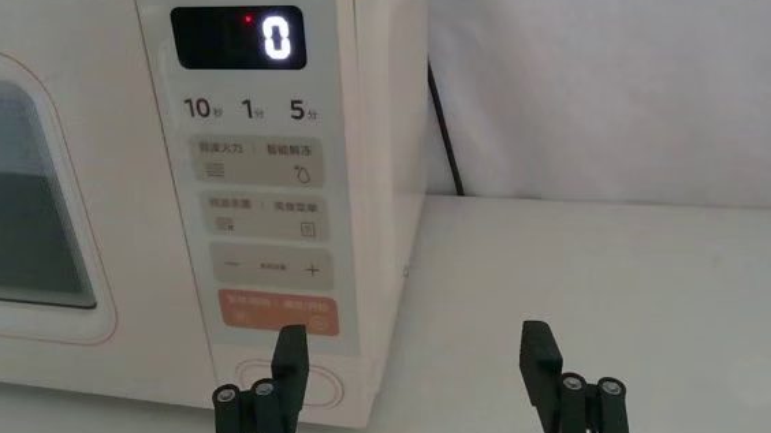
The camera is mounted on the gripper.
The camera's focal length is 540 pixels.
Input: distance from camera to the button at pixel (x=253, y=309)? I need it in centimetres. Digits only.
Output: 25.7
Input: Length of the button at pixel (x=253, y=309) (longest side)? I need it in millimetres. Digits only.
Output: 58
